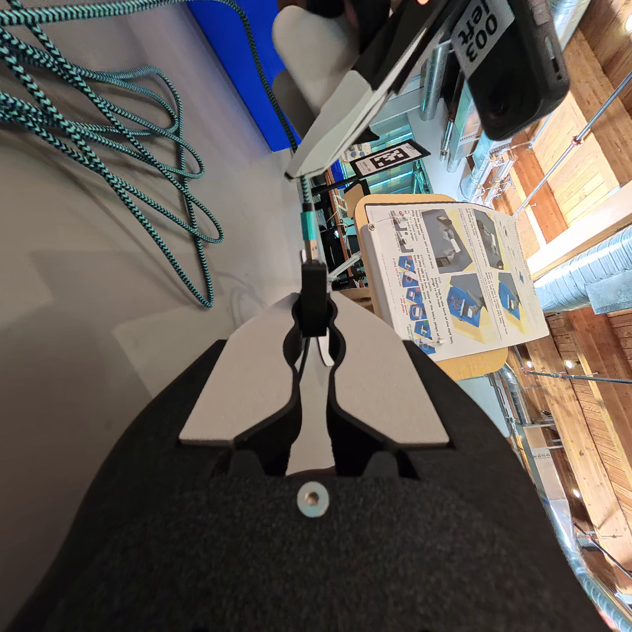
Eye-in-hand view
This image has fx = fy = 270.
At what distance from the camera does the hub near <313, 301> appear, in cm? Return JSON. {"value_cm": 11.1}
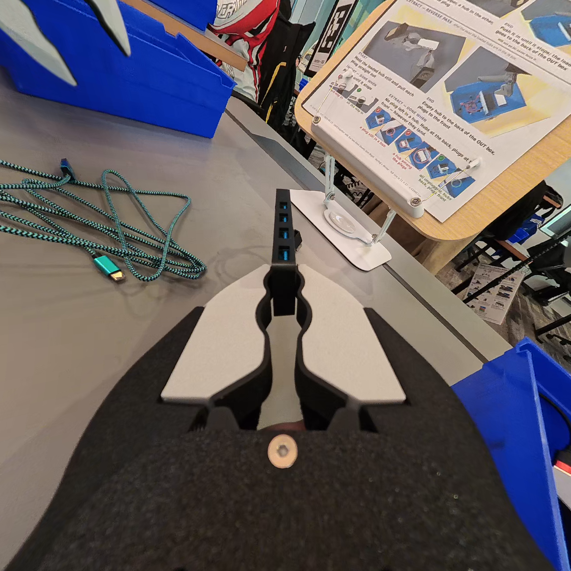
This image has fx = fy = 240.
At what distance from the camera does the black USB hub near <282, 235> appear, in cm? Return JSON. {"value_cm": 13.2}
